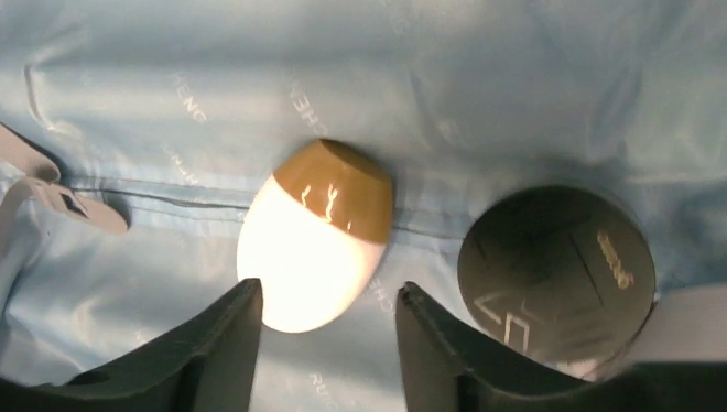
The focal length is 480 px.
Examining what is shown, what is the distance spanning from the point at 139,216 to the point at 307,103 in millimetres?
131

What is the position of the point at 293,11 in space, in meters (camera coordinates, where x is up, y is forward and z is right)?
(0.076, 0.188, -0.027)

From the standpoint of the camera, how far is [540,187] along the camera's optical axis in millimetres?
162

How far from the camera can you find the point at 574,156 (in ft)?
0.53

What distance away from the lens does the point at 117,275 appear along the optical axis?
10.62 inches

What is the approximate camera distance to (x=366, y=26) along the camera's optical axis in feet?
0.59

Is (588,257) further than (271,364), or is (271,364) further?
(271,364)

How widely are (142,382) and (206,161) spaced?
0.562ft

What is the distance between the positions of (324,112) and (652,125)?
11.1 centimetres

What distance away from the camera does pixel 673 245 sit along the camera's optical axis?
151 mm

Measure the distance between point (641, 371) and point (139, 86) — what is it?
22.5 centimetres

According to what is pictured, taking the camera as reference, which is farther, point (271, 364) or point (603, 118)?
point (271, 364)

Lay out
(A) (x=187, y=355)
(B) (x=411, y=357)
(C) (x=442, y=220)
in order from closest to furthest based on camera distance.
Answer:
(A) (x=187, y=355)
(B) (x=411, y=357)
(C) (x=442, y=220)

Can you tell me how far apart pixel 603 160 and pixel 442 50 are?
0.06 meters

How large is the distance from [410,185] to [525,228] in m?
0.05

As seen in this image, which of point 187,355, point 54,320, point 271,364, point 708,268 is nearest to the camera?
point 187,355

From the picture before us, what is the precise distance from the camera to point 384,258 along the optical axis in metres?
0.22

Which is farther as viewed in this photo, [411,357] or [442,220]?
[442,220]

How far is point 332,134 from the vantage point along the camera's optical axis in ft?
0.64

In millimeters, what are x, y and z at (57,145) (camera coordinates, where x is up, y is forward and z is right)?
(33, 249, -165)

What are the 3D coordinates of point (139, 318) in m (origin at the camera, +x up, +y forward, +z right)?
(-0.064, 0.259, -0.127)

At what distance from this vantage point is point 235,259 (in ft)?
0.80

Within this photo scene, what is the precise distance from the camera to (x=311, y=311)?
0.21 m
